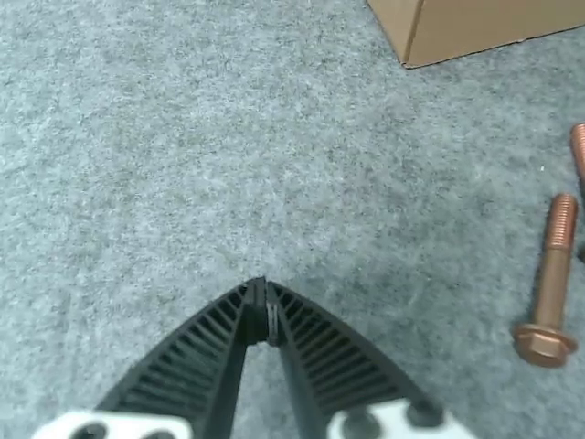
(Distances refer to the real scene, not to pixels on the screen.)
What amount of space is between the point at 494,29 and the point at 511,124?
0.051 meters

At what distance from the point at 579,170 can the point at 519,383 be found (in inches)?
3.94

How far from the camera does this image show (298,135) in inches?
8.08

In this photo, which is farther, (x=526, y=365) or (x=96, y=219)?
(x=96, y=219)

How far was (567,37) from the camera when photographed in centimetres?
22.7

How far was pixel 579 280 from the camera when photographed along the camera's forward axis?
170mm

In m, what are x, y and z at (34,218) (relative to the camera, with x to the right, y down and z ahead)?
(-0.119, -0.001, 0.191)

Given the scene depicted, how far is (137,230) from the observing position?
0.613ft

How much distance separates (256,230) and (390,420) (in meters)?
0.120

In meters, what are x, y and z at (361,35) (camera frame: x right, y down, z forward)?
(0.039, -0.104, 0.233)

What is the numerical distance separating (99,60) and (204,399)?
214 mm

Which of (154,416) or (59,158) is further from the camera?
(59,158)

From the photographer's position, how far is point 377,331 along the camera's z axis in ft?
0.538

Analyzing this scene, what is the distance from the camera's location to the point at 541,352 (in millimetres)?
145

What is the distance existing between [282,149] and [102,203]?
0.088 metres

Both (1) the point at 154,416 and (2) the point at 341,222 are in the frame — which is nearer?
(1) the point at 154,416

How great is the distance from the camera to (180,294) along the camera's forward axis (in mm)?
174

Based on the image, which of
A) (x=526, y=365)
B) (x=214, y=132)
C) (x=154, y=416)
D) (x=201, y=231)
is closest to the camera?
(x=154, y=416)

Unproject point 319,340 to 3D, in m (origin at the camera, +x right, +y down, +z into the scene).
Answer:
(0.007, 0.029, 0.099)

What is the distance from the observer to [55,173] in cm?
20.1

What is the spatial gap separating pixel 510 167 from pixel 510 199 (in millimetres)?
17

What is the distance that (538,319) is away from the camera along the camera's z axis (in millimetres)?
154

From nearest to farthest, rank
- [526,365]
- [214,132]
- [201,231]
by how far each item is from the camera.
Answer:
[526,365] → [201,231] → [214,132]
